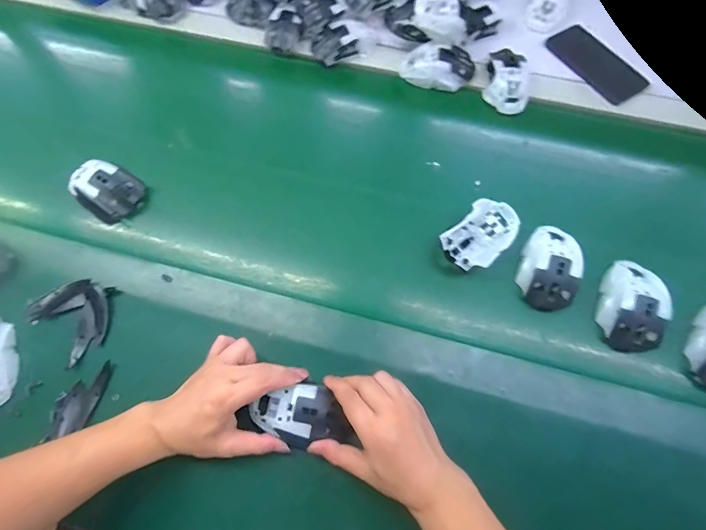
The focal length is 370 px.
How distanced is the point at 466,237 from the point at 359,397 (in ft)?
0.831

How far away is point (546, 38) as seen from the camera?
61.8cm

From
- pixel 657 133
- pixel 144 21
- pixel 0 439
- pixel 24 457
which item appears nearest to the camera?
pixel 24 457

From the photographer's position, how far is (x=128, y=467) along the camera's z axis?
1.199 feet

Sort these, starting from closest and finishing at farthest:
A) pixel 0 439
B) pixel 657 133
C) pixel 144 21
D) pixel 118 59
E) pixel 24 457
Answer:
pixel 24 457
pixel 0 439
pixel 657 133
pixel 144 21
pixel 118 59

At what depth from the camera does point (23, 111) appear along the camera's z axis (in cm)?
102.9

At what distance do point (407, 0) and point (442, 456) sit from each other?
67.4 centimetres

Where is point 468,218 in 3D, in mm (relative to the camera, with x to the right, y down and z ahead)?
(148, -59, 469)

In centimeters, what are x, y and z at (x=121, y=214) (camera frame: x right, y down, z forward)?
(-32.3, -7.0, 51.1)

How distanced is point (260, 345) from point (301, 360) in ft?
0.175

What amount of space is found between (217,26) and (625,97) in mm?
693

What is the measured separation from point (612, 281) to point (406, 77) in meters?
0.419

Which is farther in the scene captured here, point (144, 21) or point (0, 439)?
point (144, 21)

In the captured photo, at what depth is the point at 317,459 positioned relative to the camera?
40.4 centimetres

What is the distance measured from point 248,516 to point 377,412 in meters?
0.192

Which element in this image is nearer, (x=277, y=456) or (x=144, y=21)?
(x=277, y=456)

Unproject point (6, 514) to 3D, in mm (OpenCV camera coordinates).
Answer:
(-304, 219, 323)

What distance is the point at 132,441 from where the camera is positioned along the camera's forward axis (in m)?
0.363

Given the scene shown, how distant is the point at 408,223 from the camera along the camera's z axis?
2.789 ft

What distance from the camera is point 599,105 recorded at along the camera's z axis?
57.8cm

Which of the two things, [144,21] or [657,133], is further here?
[144,21]

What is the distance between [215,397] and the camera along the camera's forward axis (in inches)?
14.54

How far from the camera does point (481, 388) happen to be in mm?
425
